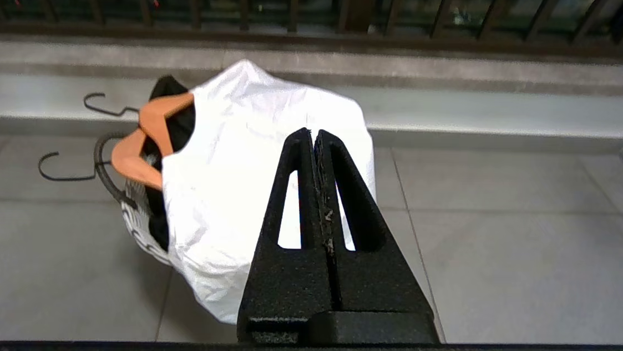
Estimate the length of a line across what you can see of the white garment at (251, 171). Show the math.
True size ≈ 35.0 cm
Opposite edges: (168, 247), (336, 95)
Size in the image = √((336 − 168)² + (247 − 95)²) = 227 px
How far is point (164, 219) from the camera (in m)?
0.564
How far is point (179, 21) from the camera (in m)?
0.939
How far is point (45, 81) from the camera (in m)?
0.970
